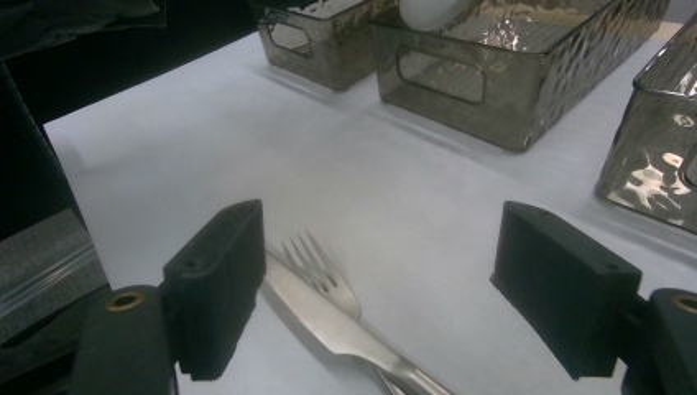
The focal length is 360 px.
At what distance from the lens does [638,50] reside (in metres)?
0.340

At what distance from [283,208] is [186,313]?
0.204 metres

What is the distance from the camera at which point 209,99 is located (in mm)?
420

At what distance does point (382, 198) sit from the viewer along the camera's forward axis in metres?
0.259

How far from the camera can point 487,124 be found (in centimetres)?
26.8

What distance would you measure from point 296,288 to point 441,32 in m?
0.305

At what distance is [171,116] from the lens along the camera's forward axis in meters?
0.408

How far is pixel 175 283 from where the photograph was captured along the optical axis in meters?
0.066

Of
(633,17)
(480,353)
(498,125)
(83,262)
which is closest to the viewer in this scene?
(480,353)

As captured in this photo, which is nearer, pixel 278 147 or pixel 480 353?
pixel 480 353

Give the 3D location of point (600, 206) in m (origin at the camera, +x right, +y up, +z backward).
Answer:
(0.157, -0.006, -0.220)

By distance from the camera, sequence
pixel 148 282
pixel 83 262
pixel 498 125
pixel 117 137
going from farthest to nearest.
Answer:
pixel 83 262, pixel 117 137, pixel 498 125, pixel 148 282

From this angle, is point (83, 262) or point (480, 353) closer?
point (480, 353)

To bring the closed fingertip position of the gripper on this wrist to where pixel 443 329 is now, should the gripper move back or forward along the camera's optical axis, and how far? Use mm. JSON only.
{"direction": "forward", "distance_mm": 72}

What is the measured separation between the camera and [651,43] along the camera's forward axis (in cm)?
34.5

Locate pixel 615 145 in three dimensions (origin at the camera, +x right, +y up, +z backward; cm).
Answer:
(15.0, 2.9, -19.9)

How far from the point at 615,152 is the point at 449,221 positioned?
0.100 m

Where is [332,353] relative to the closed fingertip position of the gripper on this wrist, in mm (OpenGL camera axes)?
(-16, -69, -61)

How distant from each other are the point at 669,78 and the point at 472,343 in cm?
23.8

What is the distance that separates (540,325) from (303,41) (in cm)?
35.7

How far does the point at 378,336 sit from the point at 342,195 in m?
0.112

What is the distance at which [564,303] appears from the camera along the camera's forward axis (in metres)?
0.075

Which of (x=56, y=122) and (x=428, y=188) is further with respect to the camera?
(x=56, y=122)

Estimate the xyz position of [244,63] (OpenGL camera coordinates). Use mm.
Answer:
(-139, 180, -478)

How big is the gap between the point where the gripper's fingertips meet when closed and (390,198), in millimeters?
147

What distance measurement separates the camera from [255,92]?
0.411 metres

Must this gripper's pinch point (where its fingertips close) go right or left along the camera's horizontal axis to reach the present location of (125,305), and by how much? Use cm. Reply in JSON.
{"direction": "left", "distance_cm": 4.9}
